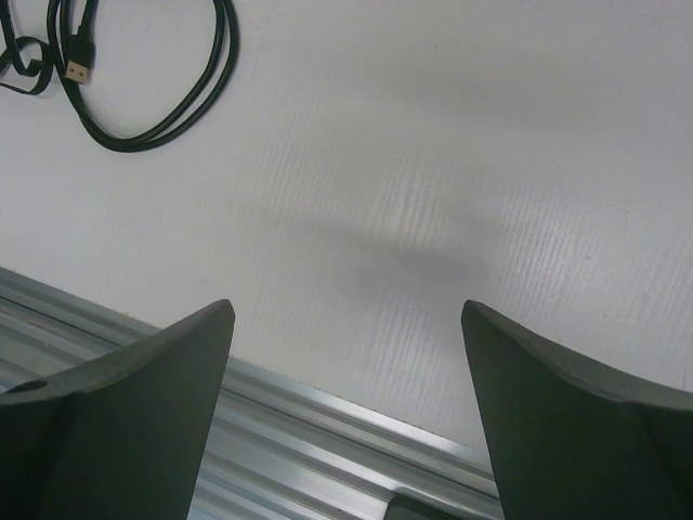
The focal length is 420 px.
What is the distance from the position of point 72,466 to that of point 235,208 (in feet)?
0.794

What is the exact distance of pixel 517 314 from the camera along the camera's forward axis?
0.255m

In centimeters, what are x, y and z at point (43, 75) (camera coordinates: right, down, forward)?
(-22.9, -14.3, 31.5)

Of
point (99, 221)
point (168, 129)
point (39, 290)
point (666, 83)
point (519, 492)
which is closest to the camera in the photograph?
point (519, 492)

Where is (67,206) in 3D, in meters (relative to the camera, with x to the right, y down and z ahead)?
(-0.221, -0.047, 0.330)

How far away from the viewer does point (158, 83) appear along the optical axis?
0.299 meters

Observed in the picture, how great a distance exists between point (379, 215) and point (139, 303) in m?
0.198

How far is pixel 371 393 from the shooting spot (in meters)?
0.284

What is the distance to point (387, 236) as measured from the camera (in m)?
0.270

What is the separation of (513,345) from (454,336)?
0.166 meters

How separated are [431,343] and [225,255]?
15.4 centimetres

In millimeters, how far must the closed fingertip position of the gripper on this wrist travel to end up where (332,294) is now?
134

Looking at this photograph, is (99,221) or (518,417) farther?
(99,221)

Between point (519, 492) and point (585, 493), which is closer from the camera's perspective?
point (585, 493)

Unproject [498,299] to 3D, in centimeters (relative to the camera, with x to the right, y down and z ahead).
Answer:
(9.2, 2.1, 25.7)

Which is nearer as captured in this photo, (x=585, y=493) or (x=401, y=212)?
(x=585, y=493)

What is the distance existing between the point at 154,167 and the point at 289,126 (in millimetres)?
109

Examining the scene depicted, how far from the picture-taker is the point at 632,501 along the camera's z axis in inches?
2.54

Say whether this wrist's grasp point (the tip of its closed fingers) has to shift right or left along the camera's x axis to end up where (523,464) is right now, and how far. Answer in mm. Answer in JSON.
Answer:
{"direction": "right", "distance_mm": 43}

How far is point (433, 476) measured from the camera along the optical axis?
0.929ft

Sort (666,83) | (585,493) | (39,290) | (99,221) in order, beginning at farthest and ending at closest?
(39,290) > (99,221) > (666,83) > (585,493)

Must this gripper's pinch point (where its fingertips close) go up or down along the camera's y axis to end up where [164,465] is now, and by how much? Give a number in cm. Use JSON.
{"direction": "down", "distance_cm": 2.9}

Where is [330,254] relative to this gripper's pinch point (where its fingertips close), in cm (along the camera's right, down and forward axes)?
(-1.0, -2.5, 13.1)

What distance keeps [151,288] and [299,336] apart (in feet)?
0.402

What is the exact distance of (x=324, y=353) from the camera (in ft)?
0.948

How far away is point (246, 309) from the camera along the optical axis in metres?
0.300

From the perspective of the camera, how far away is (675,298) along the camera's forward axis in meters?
0.233
